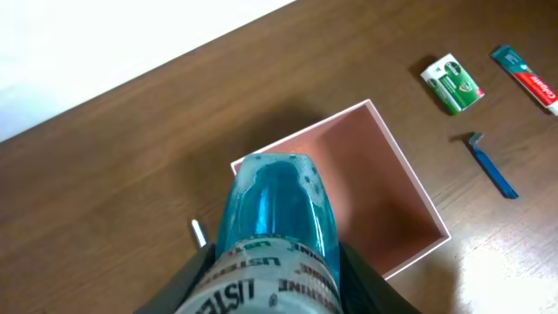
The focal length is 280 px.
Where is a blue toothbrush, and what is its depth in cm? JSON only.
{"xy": [506, 190], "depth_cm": 43.7}
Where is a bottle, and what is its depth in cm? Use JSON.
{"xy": [272, 275], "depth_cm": 5.9}
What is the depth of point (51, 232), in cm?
37.9
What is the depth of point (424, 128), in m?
0.45
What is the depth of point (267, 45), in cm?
46.8
